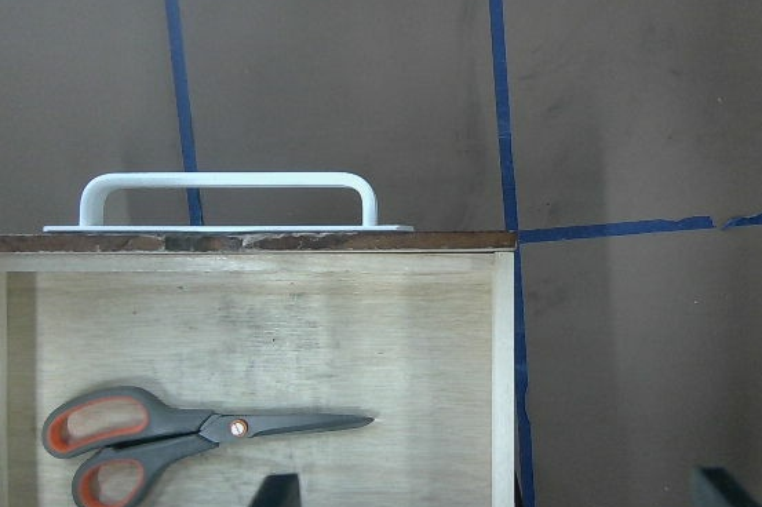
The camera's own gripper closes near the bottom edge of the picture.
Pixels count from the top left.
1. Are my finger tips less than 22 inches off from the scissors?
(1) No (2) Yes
2
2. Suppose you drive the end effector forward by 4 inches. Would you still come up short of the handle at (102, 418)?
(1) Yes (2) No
1
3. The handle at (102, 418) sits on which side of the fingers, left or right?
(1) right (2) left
2
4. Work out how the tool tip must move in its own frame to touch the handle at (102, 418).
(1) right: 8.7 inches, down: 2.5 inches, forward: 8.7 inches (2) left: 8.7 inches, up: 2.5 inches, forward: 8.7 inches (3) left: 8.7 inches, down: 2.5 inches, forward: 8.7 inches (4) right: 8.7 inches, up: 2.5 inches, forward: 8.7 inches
3
